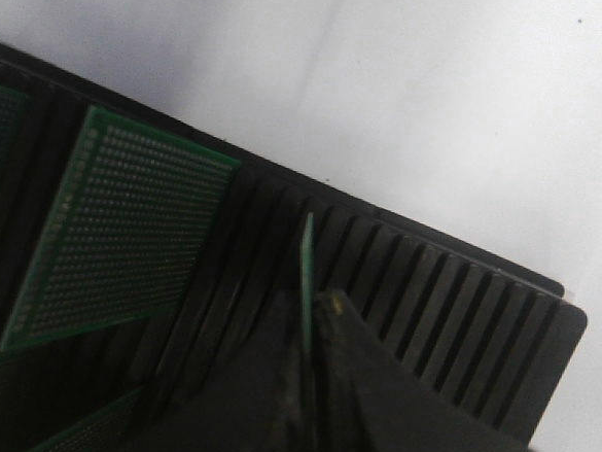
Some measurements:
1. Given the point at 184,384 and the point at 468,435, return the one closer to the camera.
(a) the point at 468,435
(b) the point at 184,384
a
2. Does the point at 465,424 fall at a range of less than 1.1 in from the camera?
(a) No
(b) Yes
a
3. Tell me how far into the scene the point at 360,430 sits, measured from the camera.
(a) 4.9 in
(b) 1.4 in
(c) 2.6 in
c
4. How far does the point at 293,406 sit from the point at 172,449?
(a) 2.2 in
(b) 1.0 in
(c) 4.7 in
b
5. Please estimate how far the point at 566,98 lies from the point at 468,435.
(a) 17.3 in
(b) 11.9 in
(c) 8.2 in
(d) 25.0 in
c
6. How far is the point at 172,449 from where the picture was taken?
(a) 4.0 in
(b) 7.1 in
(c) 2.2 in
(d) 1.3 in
c
